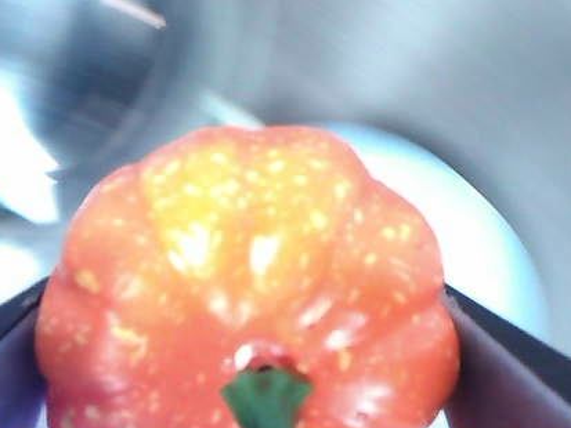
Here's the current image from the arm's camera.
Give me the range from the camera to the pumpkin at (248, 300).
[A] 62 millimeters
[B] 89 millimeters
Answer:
[B]
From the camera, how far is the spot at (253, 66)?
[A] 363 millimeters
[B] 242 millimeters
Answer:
[A]
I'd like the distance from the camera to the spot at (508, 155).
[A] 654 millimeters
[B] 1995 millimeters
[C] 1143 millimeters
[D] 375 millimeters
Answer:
[D]
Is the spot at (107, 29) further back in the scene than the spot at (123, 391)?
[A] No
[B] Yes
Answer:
[B]
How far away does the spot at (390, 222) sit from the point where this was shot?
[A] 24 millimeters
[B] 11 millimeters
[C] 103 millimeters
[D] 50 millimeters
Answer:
[C]
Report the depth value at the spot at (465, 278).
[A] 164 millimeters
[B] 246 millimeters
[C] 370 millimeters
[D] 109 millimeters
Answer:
[C]
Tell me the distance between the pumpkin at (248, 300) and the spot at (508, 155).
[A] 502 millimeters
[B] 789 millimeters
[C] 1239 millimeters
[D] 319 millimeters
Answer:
[D]
